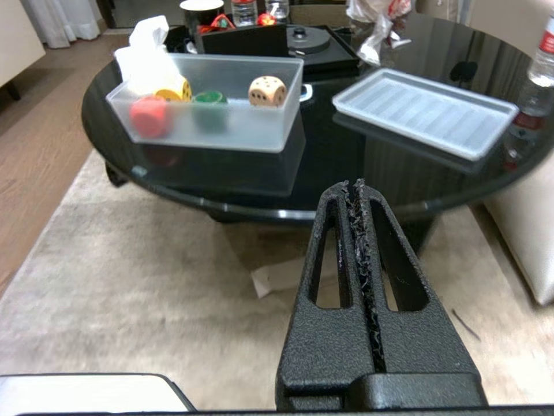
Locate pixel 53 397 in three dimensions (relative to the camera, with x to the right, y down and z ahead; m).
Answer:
(-0.288, 0.245, 0.516)

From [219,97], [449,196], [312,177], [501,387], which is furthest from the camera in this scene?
[501,387]

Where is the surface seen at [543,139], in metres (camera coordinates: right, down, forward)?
(0.416, -0.107, 0.541)

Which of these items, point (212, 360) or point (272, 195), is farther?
point (212, 360)

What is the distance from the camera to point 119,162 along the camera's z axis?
584mm

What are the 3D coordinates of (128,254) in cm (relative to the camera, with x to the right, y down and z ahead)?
(-37.7, 11.8, 100.4)

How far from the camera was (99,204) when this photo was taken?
1.166m

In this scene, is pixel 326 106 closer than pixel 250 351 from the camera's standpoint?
Yes

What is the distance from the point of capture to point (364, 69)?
2.503 ft

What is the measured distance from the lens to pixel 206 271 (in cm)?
94.2

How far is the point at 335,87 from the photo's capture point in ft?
2.345

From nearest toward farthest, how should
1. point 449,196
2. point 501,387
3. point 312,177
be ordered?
point 449,196
point 312,177
point 501,387

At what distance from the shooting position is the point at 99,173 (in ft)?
4.209

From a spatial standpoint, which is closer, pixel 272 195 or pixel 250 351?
pixel 272 195

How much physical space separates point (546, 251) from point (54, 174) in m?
1.432

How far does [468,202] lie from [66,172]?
4.126ft

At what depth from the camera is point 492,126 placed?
0.565 m

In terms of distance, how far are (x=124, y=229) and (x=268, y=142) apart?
67.3cm

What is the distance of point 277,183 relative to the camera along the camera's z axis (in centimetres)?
51.9

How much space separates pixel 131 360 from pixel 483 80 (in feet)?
2.963

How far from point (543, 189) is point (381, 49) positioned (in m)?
0.522

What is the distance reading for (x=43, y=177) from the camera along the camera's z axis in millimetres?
1294

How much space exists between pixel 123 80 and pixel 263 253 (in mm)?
495
